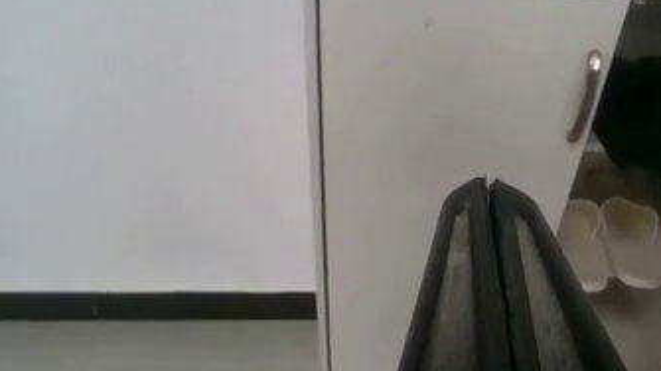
Need to know the nearer one: the surface at x=367, y=111 or the surface at x=12, y=107.
the surface at x=367, y=111
